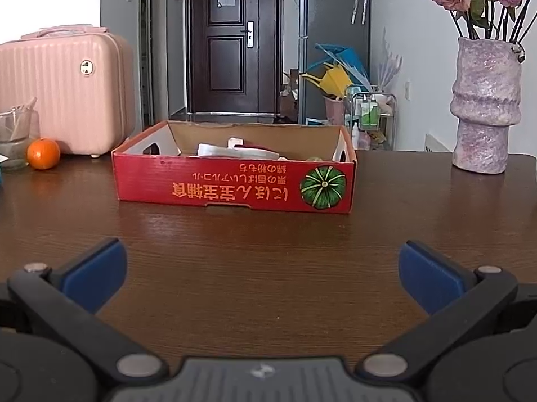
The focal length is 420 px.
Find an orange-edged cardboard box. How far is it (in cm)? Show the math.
Pixel: (157, 168)
Edges: (112, 160), (354, 170)
Size in pixels = √((354 − 112)² + (170 − 160)²) = 242 px
Physical size ≈ 32.1 cm
Depth = focal length × physical size ÷ size in pixels = 420 × 32.1 ÷ 242 = 55.7 cm
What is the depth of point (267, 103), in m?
5.022
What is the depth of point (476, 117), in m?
0.657
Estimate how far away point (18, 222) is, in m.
0.472
